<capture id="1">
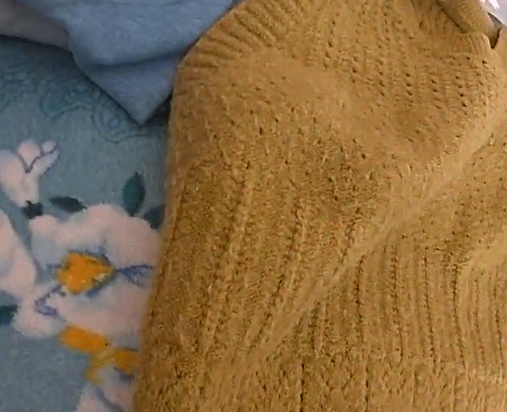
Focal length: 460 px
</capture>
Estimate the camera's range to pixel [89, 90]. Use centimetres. Around 24 cm.
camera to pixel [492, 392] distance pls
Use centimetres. Around 26 cm.
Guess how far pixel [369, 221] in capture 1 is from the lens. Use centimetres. Around 22 cm.
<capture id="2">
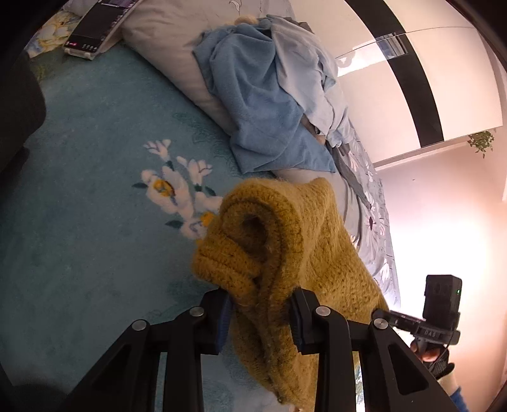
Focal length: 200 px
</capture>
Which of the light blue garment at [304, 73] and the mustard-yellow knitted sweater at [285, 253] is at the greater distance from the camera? The light blue garment.
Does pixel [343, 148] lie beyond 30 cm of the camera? Yes.
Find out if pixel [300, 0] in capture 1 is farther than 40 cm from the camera No.
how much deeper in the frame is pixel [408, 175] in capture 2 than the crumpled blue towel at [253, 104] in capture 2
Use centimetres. Around 209 cm.
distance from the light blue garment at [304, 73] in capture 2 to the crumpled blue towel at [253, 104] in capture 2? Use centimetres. Around 12 cm.
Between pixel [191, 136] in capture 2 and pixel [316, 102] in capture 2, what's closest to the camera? Pixel [191, 136] in capture 2.
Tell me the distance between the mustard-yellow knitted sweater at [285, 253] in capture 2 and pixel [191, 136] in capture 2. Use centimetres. Around 21 cm.
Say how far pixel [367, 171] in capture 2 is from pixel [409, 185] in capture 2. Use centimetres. Around 216 cm.
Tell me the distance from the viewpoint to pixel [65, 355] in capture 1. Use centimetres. Around 18 cm.
